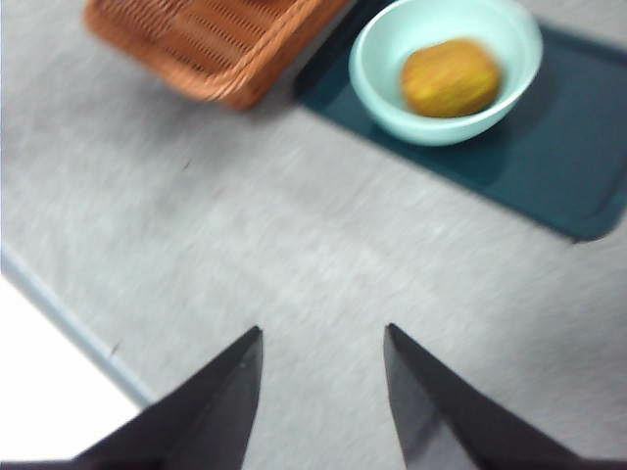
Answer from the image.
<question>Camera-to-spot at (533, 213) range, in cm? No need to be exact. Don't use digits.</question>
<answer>Thirty centimetres</answer>
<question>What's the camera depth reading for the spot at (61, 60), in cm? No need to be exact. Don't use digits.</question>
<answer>Forty-seven centimetres</answer>
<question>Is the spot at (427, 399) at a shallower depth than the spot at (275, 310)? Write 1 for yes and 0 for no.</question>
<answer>1</answer>
